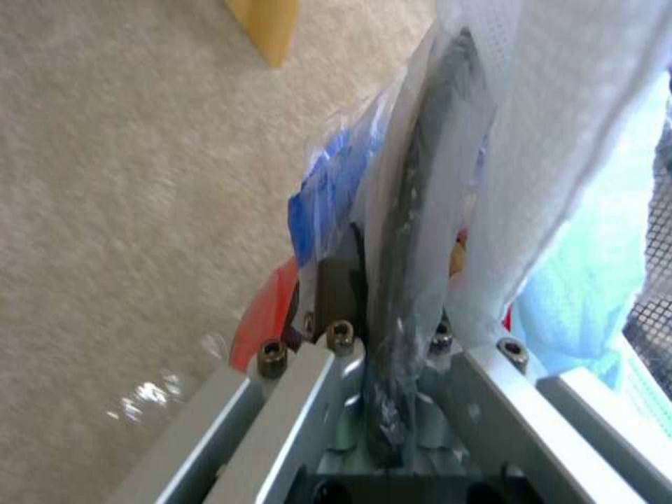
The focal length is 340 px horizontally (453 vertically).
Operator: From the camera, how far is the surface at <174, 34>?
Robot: 56.6 centimetres
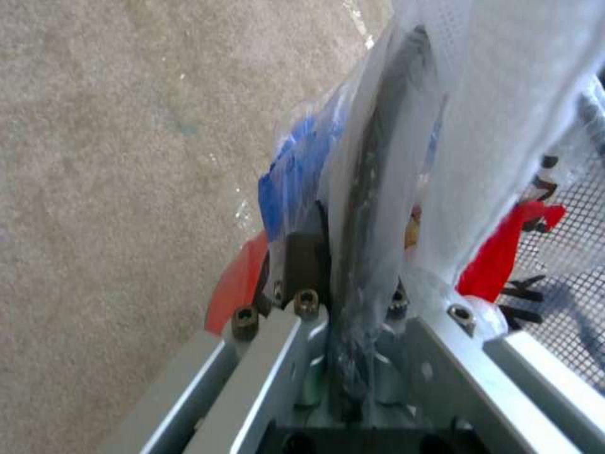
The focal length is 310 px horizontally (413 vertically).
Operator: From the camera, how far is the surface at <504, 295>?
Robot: 21.4 centimetres
